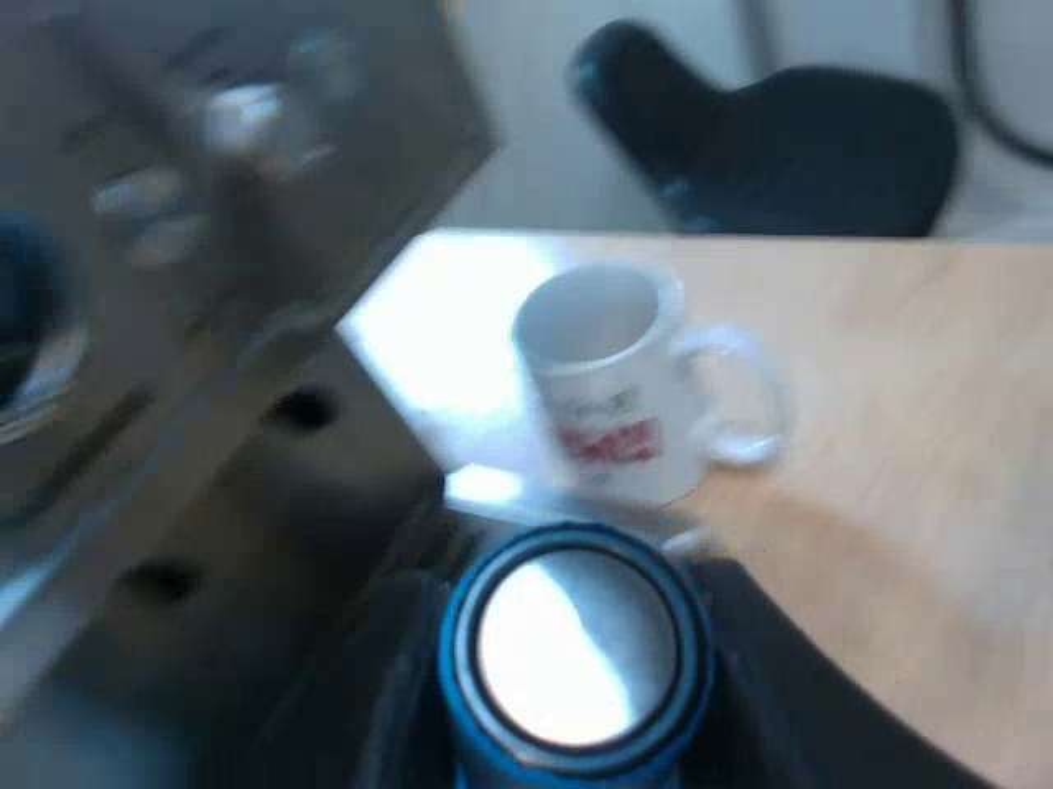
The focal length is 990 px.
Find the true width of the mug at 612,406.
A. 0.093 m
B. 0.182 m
A
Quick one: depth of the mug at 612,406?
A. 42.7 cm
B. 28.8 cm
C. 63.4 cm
A
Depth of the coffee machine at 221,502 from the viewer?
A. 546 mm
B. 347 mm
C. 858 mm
B
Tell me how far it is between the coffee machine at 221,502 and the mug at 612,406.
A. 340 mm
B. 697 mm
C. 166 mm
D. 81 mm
C
